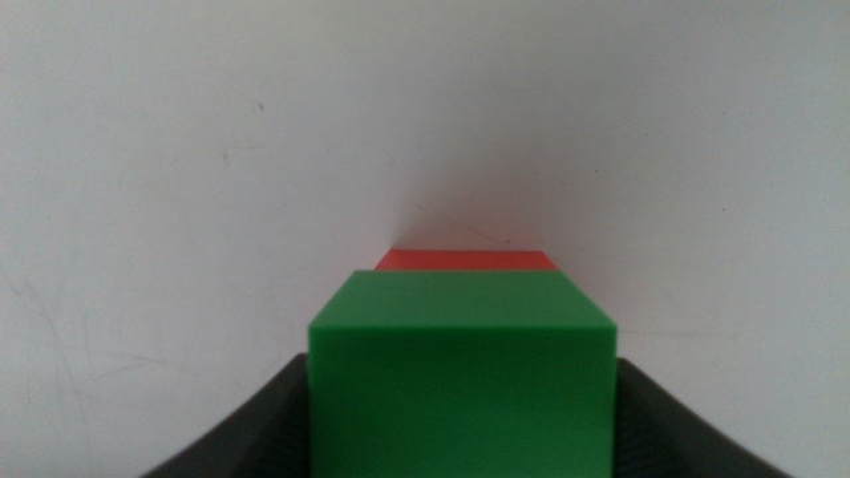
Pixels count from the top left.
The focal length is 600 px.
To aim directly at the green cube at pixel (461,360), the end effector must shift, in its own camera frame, up.
